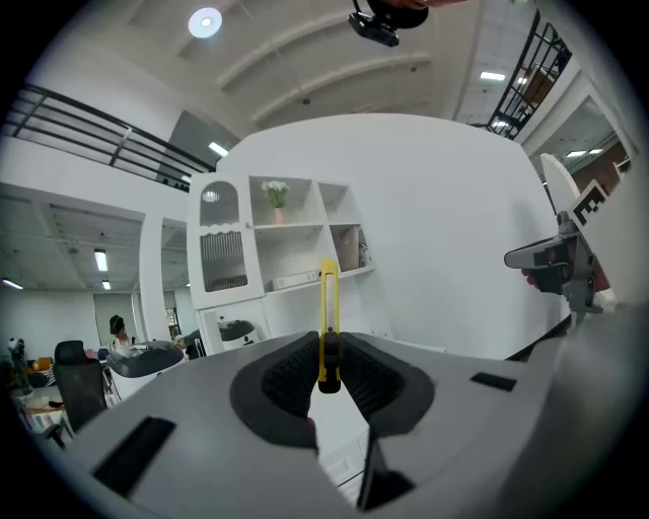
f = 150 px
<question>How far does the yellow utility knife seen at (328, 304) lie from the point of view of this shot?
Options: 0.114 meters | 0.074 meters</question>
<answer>0.114 meters</answer>
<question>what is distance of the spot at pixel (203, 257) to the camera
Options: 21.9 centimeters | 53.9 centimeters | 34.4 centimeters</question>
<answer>53.9 centimeters</answer>
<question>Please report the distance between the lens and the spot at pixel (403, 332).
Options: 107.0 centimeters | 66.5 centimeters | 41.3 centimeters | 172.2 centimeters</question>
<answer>107.0 centimeters</answer>
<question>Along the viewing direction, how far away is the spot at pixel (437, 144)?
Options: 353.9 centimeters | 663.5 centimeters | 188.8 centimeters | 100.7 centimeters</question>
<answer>100.7 centimeters</answer>
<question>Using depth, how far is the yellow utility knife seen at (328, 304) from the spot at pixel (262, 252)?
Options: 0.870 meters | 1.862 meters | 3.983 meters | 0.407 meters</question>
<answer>0.870 meters</answer>
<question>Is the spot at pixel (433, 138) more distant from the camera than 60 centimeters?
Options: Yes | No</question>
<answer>Yes</answer>
